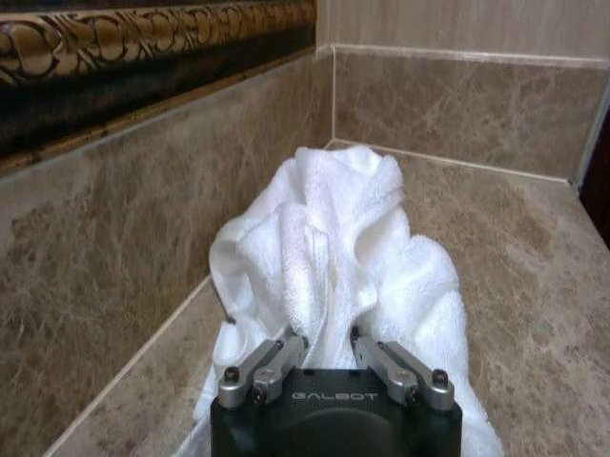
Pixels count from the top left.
Prompt: Distance of point (x=200, y=76) relative to the towel @ (x=334, y=238), in cm? Tell me briefly.
Response: ~15.0 centimetres

Prompt: Distance of point (x=308, y=121) relative to point (x=478, y=145), in cm? Tell me briefly.
Response: ~25.9 centimetres

Prompt: Distance of point (x=152, y=219) relative to point (x=272, y=52), in cm? Tell me briefly.
Response: ~19.6 centimetres

Prompt: Distance of point (x=159, y=183) relative to point (x=122, y=58), in cm? Tell me briefly.
Response: ~6.8 centimetres

Prompt: In this image, which is closer: point (x=272, y=52) or point (x=308, y=121)? Answer in a sentence.
Response: It's point (x=272, y=52).

